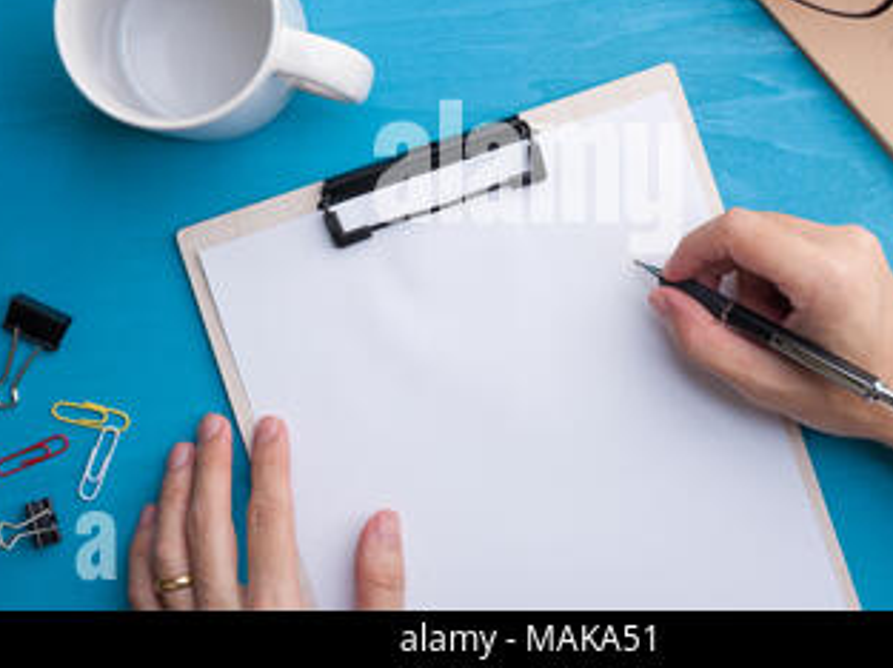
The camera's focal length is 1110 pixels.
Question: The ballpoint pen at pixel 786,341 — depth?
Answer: 43.0 cm

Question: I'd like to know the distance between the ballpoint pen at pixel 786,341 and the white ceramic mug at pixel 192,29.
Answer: 26.5 cm

